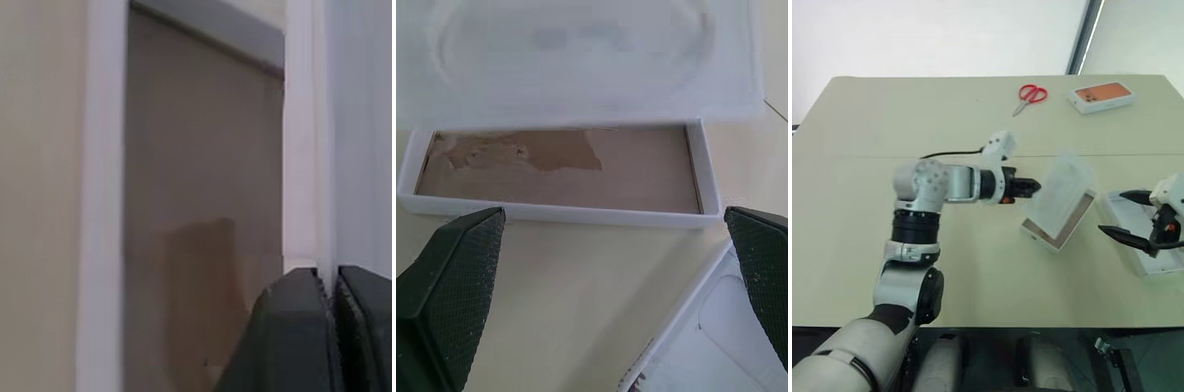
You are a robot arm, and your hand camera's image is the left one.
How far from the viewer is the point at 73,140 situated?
196mm

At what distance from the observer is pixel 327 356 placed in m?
0.070

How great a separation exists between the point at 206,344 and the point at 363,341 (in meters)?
0.119

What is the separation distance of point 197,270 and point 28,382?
0.189 feet

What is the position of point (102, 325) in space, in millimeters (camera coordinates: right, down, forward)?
(-23, 32, 169)

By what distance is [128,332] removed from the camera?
175mm

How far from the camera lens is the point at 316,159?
0.099 m

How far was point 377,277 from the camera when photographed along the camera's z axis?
86 millimetres

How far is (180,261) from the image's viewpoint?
19.5 centimetres

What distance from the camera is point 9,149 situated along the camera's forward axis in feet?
0.604

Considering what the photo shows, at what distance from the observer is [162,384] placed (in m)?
0.176

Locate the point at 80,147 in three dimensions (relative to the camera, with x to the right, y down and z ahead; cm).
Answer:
(-3.2, -1.3, 19.7)

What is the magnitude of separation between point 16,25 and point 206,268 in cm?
8.8

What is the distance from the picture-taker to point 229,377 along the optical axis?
7.1 centimetres

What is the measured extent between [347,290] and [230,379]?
22mm

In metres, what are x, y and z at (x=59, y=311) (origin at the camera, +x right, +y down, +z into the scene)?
(-0.034, 0.029, 0.174)
